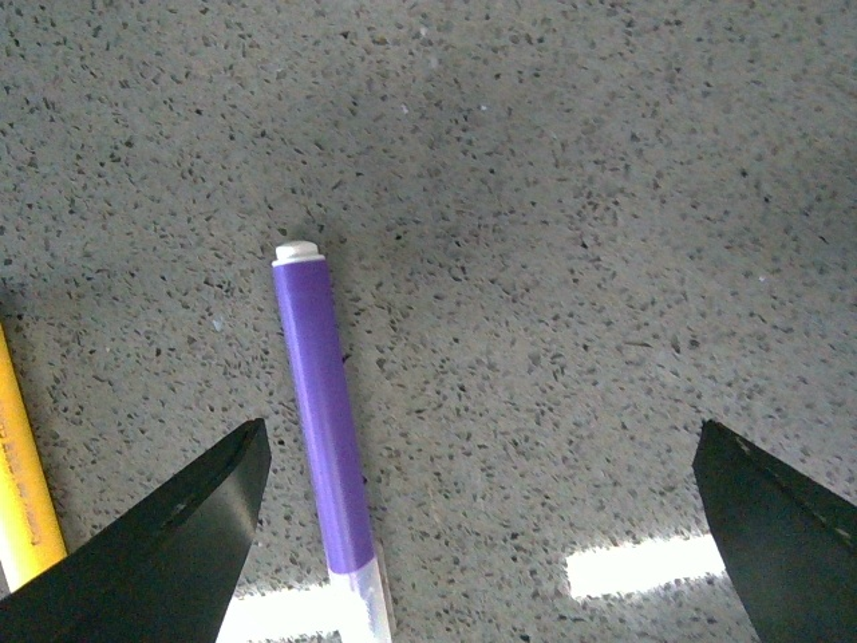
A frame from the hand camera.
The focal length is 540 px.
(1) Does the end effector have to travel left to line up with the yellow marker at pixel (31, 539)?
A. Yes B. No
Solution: A
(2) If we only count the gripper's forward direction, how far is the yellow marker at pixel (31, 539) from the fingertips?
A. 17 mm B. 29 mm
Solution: B
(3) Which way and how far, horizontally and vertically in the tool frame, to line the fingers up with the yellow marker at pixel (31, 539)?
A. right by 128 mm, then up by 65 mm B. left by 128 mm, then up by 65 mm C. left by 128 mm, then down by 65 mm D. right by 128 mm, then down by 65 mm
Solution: C
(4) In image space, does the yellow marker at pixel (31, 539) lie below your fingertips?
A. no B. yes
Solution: B
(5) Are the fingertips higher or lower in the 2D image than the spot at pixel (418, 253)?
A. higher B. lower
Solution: B
